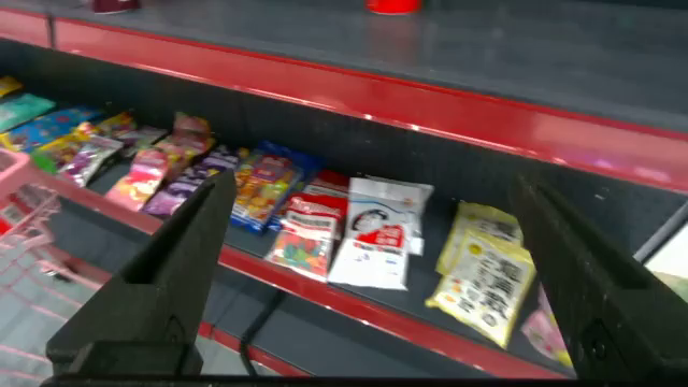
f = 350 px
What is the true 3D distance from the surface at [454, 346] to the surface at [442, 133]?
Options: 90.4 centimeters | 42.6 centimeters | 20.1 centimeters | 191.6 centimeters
42.6 centimeters
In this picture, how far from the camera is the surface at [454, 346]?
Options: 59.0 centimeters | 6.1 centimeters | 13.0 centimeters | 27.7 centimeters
59.0 centimeters
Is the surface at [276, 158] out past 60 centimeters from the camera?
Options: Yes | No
Yes
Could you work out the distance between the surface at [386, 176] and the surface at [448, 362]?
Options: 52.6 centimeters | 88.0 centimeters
52.6 centimeters
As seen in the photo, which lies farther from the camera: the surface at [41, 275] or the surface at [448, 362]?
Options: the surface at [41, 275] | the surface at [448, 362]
the surface at [41, 275]
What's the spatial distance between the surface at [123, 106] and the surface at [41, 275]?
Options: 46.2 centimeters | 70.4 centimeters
70.4 centimeters
